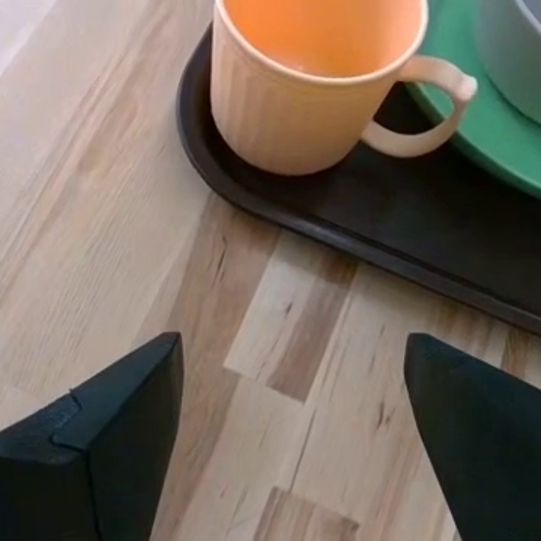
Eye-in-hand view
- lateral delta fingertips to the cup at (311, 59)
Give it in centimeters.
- 1.9 cm right to line up with the cup at (311, 59).
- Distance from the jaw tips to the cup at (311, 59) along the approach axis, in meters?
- 0.195 m in the pointing direction.
